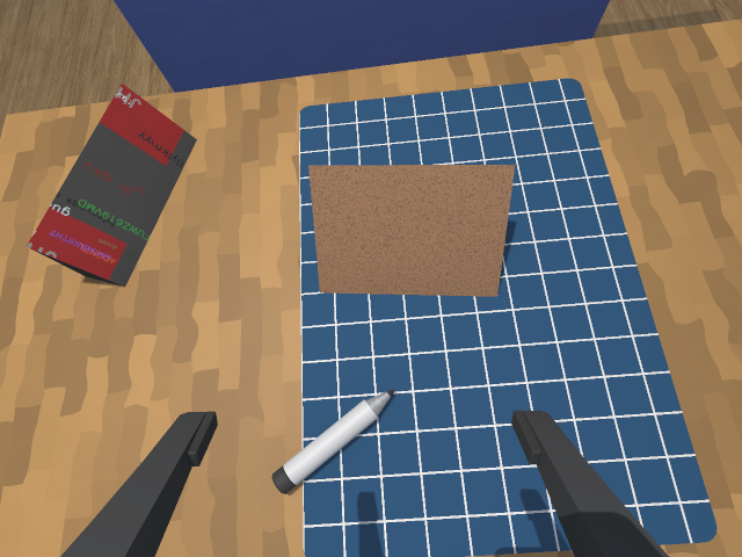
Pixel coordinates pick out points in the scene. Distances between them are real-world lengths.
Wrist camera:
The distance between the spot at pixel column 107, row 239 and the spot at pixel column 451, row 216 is 26 centimetres.
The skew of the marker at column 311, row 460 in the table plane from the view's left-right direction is 38 degrees.
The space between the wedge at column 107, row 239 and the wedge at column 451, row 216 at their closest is 14 centimetres.
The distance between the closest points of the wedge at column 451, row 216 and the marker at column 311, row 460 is 7 centimetres.
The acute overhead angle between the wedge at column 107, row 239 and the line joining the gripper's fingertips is 74 degrees.
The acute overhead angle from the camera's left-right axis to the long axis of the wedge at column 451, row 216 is 3 degrees.
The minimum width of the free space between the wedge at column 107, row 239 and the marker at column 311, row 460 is 19 centimetres.
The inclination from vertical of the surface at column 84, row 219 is 32 degrees.
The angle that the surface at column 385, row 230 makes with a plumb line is 42 degrees.
